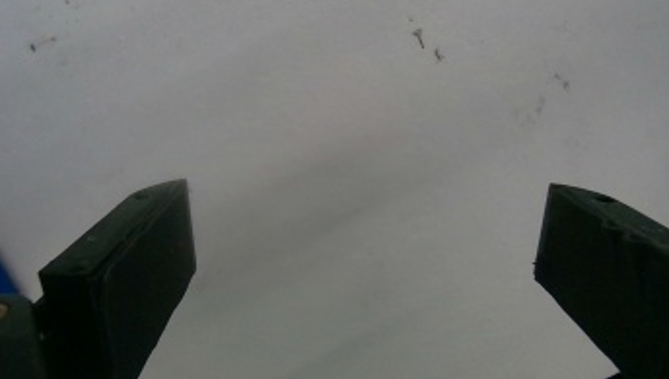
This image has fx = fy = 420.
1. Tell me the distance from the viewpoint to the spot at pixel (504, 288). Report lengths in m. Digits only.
0.177
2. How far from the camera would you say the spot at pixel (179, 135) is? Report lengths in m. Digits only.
0.159
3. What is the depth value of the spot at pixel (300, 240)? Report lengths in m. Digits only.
0.168
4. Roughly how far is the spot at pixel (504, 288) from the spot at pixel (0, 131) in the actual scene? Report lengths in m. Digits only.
0.207
